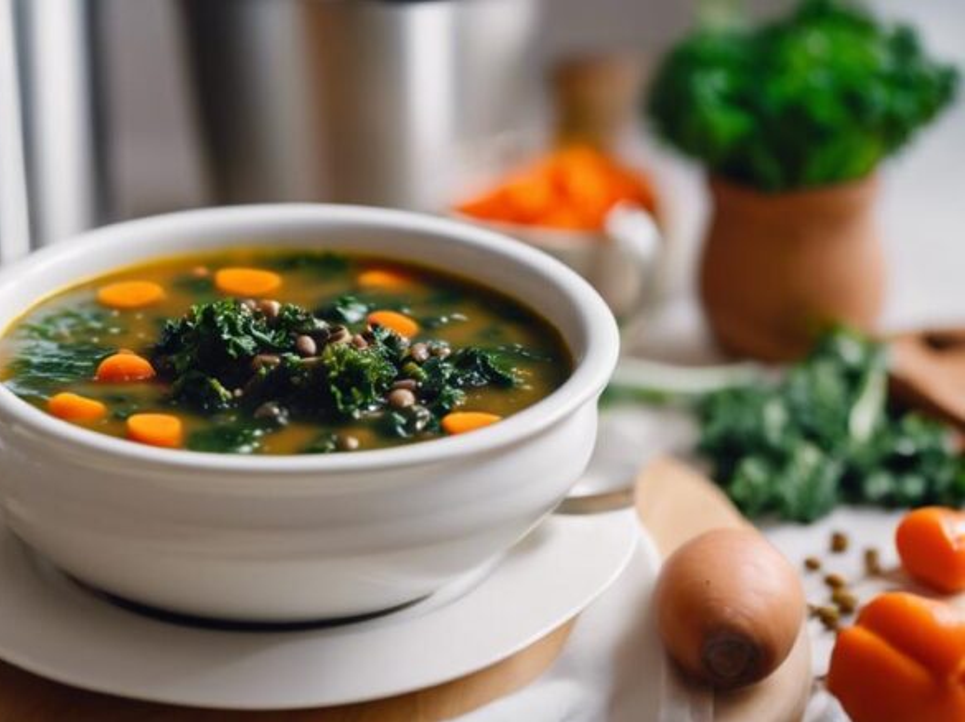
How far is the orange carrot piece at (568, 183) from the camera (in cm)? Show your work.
Edges: (472, 197), (655, 213)
True span ≈ 7.6 cm
Span in the image = √((655 - 472)² + (213 - 197)²) = 184 px
Focal length ≈ 2010 px
Distance = focal length × true span / span in the image = 2010 × 7.6 / 184 = 83.0 cm
